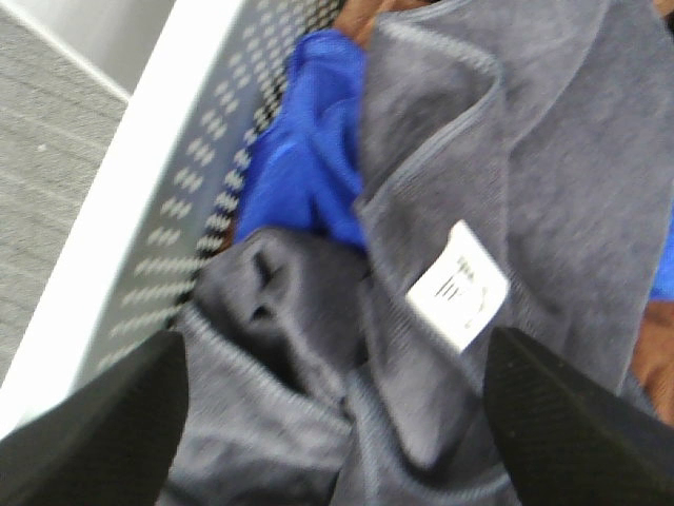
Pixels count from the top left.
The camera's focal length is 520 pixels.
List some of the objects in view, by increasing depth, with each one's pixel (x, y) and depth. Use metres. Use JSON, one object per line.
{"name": "white plastic basket", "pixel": [162, 197], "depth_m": 0.163}
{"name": "gray cloth", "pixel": [249, 439], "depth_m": 0.213}
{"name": "gray cloth", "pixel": [546, 127], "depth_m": 0.221}
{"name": "blue cloth", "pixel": [662, 288], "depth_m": 0.234}
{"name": "blue cloth", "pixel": [302, 173], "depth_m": 0.237}
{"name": "brown cloth", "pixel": [653, 356], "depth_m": 0.237}

